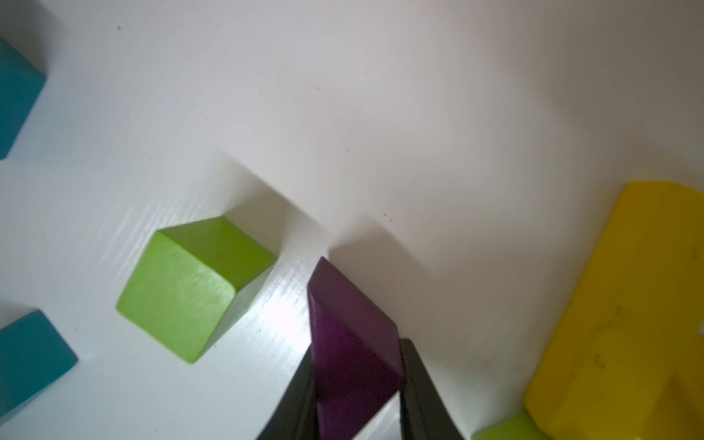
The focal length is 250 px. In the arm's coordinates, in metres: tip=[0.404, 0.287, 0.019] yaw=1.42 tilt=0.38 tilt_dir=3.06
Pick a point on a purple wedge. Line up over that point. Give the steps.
Purple wedge: pixel (349, 343)
Spot straight below the gripper: (359, 356)
Offset right in the image ≈ -0.002 m
Offset up in the image ≈ 0.017 m
Image right, in the arm's axes = (cos(yaw), sin(yaw)) = (cos(1.42), sin(1.42)) = (0.150, 0.989)
Image up, in the arm's axes = (-sin(yaw), cos(yaw)) = (-0.989, 0.150)
Move = offset right × image right + offset up × image up = -0.002 × (0.150, 0.989) + 0.017 × (-0.989, 0.150) = (-0.017, 0.001) m
Goal = tip + move = (0.404, 0.287) + (-0.017, 0.001) = (0.387, 0.288) m
Distance to move = √((-0.017)² + 0.001²) = 0.017 m
Already lined up (within 0.02 m)? 0.017 < 0.02, so yes
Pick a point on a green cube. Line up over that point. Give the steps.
Green cube: pixel (190, 289)
Spot straight below the gripper: (359, 356)
Offset right in the image ≈ -0.051 m
Offset up in the image ≈ 0.031 m
Image right, in the arm's axes = (cos(yaw), sin(yaw)) = (cos(1.42), sin(1.42)) = (0.150, 0.989)
Image up, in the arm's axes = (-sin(yaw), cos(yaw)) = (-0.989, 0.150)
Move = offset right × image right + offset up × image up = -0.051 × (0.150, 0.989) + 0.031 × (-0.989, 0.150) = (-0.038, -0.046) m
Goal = tip + move = (0.404, 0.287) + (-0.038, -0.046) = (0.366, 0.241) m
Distance to move = √((-0.038)² + (-0.046)²) = 0.060 m
Already lined up (within 0.02 m)? 0.060 ≥ 0.02, so no
